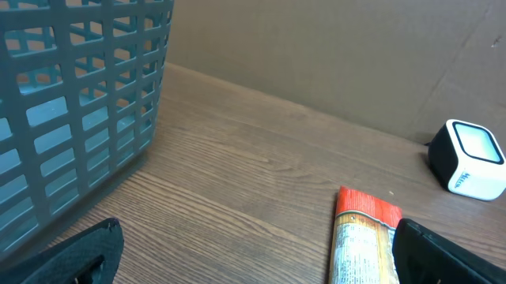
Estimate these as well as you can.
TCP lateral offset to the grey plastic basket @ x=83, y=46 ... 11.3 centimetres left
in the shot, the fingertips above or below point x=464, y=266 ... above
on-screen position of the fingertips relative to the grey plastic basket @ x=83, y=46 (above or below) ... below
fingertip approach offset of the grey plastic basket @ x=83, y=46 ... 11.0 centimetres
